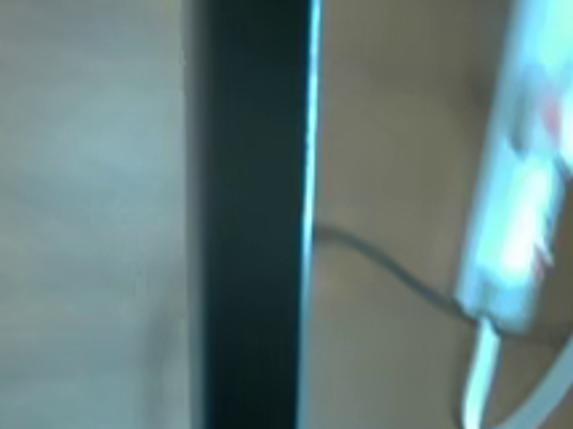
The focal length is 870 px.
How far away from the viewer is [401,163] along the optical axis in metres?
0.439

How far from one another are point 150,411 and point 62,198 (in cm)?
10.2

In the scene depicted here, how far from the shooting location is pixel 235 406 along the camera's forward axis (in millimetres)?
65

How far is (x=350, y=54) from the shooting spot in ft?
1.286

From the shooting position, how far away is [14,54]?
0.885 feet

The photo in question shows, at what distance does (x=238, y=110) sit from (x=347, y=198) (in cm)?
35.5

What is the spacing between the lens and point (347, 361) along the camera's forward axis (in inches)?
17.48

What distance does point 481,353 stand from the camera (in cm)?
55.0

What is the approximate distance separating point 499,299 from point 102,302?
27.7 cm

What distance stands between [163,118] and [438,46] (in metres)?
0.179

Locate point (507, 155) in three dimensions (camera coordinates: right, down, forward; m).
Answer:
(0.125, -0.032, 0.502)

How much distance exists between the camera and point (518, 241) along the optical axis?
1.653 ft

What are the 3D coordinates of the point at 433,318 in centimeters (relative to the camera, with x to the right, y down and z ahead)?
(8.4, 6.1, 50.1)

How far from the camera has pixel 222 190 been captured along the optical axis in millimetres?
61

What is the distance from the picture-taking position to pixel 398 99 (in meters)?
0.428

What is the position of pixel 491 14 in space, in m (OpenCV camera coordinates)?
(0.108, -0.105, 0.474)

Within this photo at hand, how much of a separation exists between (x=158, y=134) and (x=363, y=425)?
227 mm
